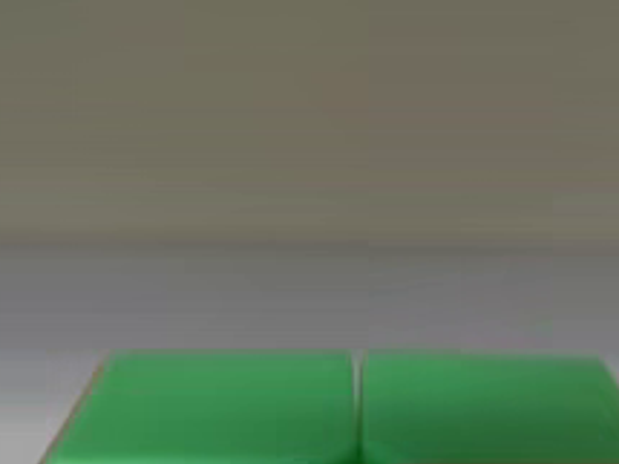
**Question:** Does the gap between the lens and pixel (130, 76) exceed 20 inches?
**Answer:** No.

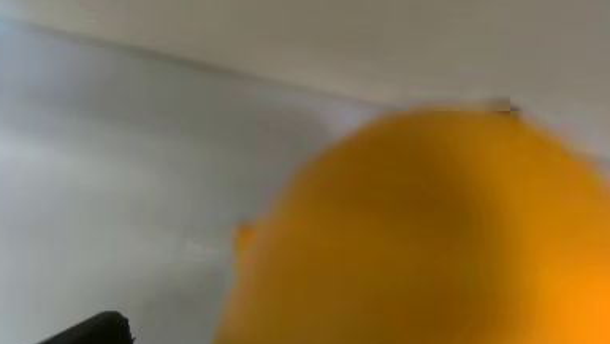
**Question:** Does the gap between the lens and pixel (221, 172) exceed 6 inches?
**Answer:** Yes.

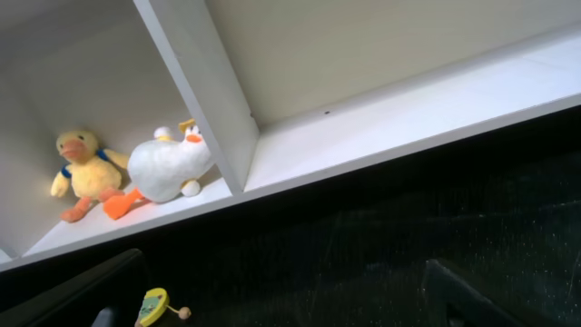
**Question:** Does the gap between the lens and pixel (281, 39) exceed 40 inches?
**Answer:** No.

